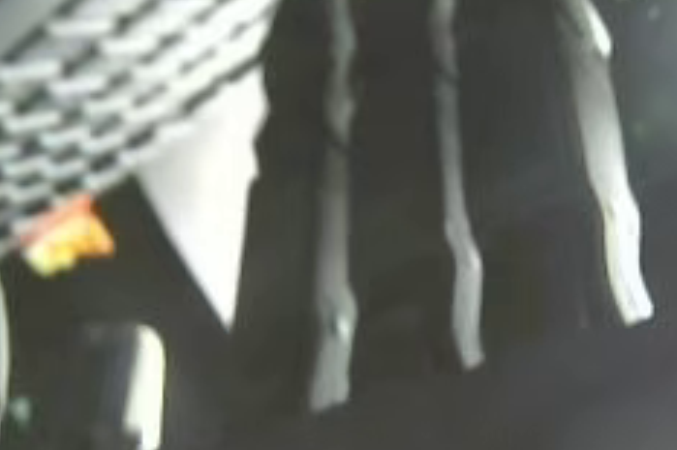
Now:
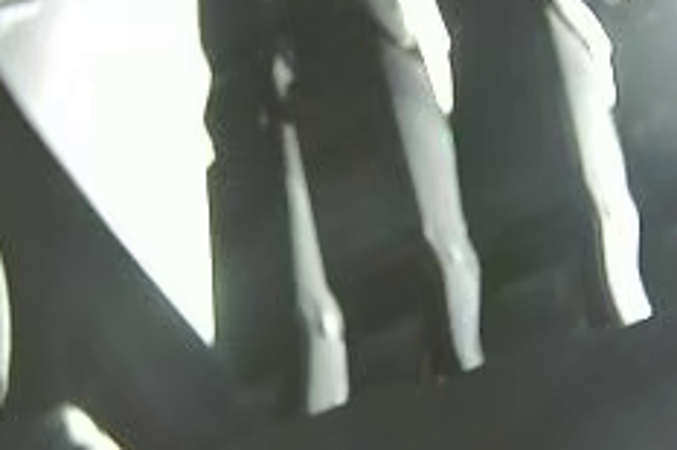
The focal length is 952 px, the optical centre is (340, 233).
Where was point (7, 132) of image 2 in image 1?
[150, 250]
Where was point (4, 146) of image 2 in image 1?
[147, 264]
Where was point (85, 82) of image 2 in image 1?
[227, 205]
